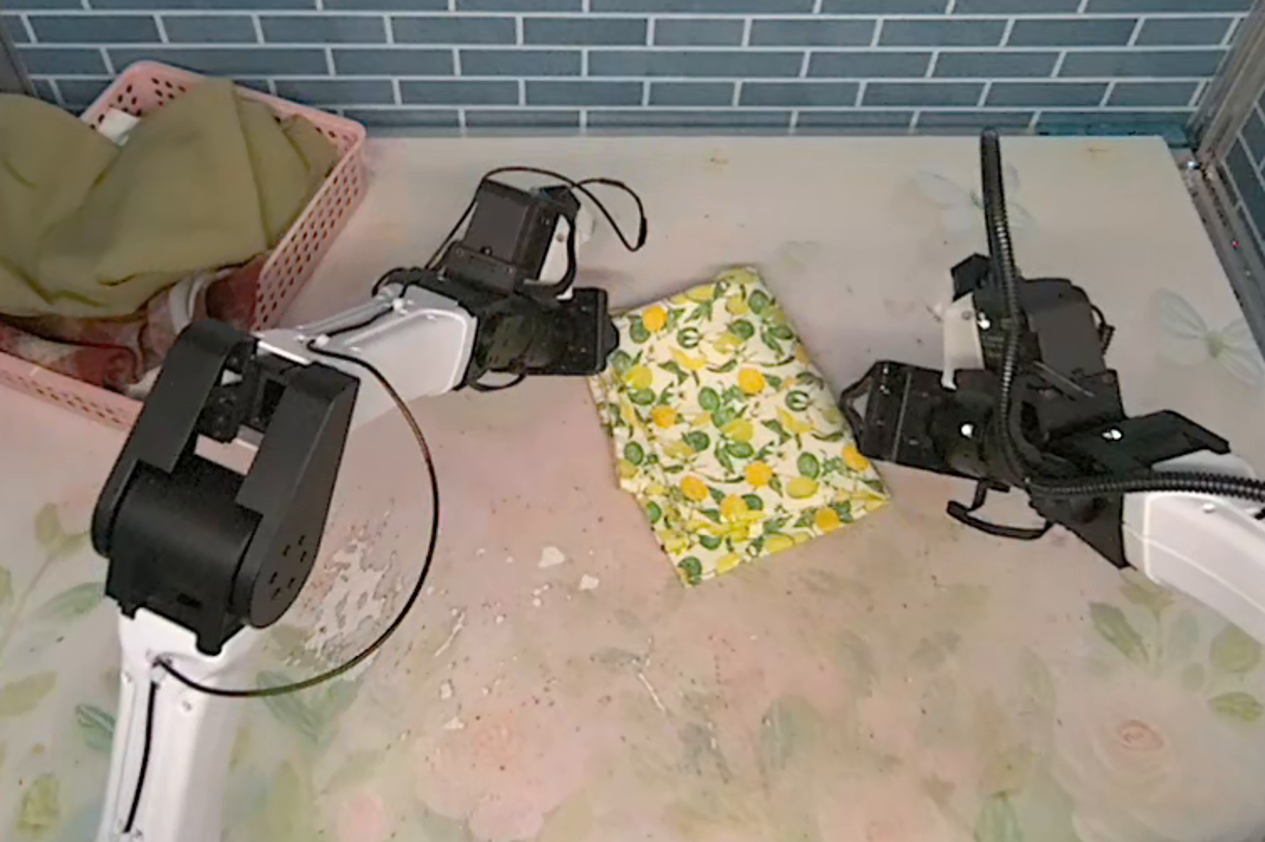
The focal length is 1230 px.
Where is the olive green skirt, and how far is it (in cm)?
(37, 208), 108.8 cm
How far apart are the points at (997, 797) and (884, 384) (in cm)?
29.4
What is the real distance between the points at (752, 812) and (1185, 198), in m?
0.749
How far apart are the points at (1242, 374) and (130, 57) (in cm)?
105.6
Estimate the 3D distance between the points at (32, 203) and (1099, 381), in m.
0.874
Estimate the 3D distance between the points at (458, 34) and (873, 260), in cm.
44.6
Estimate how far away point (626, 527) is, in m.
0.964
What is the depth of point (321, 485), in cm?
60.0
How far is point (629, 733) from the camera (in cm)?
86.6
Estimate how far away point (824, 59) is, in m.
1.216
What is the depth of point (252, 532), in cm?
57.0
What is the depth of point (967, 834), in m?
0.827
